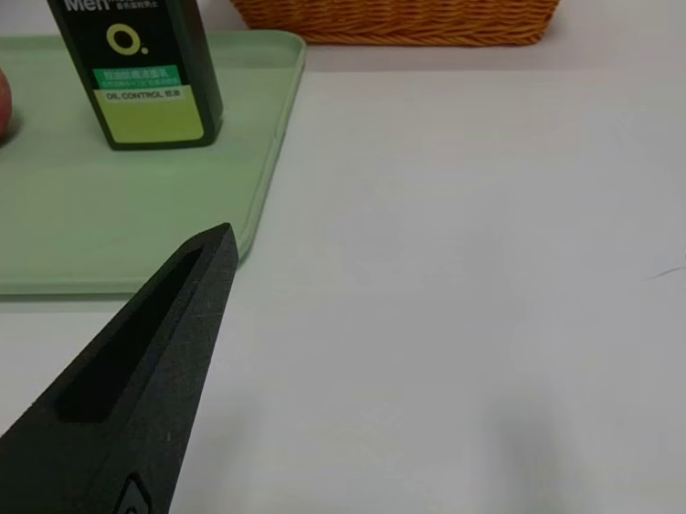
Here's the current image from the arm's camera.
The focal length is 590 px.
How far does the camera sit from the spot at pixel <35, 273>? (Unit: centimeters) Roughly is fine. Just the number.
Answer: 29
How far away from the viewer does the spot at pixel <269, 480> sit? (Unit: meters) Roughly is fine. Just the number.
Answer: 0.20
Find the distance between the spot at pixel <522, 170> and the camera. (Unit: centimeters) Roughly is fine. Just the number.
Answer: 32
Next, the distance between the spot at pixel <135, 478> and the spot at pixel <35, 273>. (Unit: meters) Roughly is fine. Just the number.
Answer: 0.24
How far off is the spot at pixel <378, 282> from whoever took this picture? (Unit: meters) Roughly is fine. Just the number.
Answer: 0.26
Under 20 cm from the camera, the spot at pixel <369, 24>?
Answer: no
